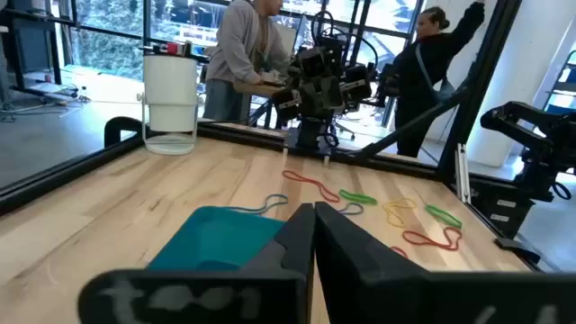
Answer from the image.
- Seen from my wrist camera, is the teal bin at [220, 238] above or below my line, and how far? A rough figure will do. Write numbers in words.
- down: fourteen centimetres
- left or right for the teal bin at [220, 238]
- left
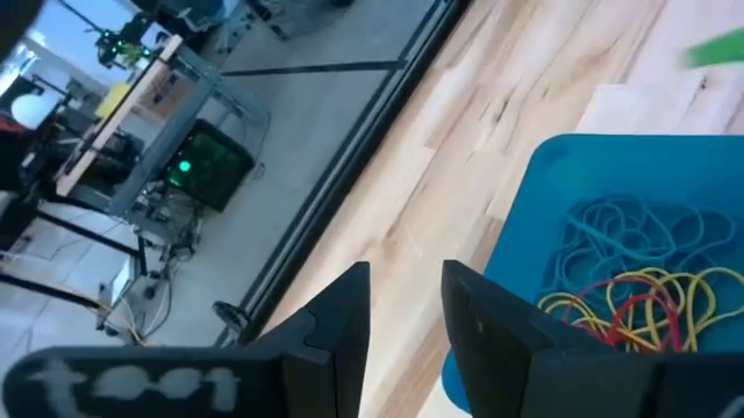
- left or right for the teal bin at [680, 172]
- right
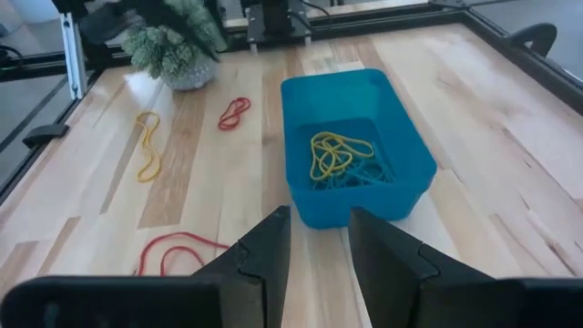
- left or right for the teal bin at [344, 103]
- right
